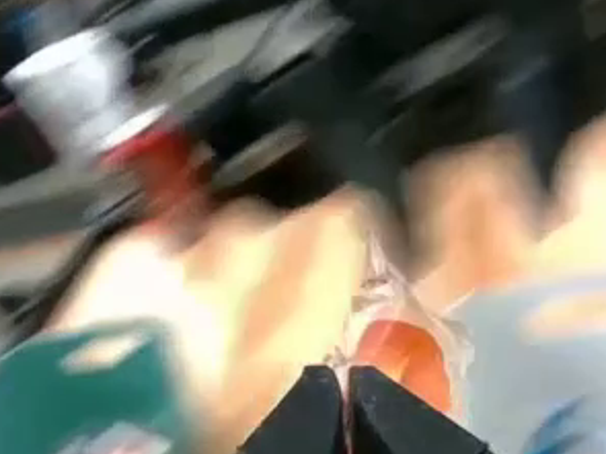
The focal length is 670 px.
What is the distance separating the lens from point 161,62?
1056 mm

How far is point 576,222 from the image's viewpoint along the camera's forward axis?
0.48 metres

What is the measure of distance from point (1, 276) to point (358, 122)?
320.1 centimetres

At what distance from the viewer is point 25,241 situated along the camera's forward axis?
331.8cm

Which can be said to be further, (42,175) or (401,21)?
(42,175)

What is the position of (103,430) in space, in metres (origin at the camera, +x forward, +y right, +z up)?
(0.447, -0.138, -0.141)

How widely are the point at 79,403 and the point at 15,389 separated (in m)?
0.04

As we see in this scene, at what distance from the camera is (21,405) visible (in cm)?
43.4

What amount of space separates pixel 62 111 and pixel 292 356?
358.5cm

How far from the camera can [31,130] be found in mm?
3936

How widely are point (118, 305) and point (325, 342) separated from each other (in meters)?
0.23

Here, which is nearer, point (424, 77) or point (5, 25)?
point (424, 77)

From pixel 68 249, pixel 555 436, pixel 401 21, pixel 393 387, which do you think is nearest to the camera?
pixel 393 387

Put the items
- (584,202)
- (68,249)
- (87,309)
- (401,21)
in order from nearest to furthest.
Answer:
(401,21), (584,202), (87,309), (68,249)

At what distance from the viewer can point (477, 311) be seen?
0.32 meters

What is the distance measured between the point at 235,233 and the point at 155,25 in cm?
50.5

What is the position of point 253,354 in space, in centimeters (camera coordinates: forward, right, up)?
(47.8, -3.6, -9.3)

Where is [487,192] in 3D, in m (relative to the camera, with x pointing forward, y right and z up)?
(0.552, 0.151, 0.028)

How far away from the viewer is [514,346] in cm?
33.0

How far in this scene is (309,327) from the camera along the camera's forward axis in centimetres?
48.4

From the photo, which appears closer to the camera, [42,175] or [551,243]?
[551,243]

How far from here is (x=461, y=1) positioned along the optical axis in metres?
0.21

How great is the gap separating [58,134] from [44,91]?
0.36 m
